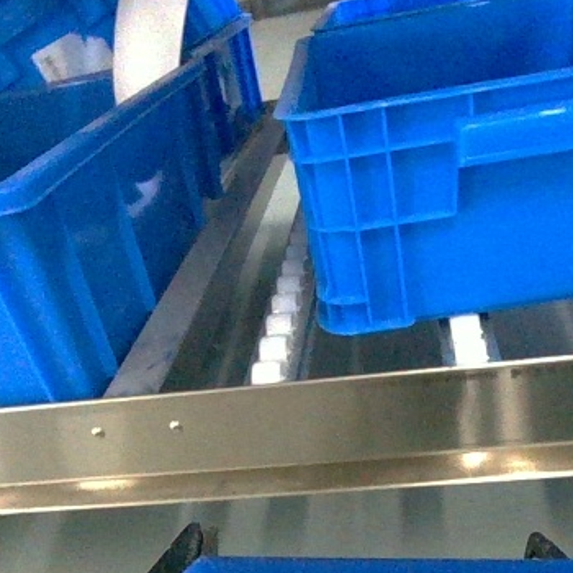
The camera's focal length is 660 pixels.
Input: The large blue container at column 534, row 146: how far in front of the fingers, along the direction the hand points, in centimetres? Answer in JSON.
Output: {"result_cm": 33.5}
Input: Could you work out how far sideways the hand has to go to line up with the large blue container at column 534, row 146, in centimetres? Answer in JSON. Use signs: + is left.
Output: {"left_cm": -12.3}
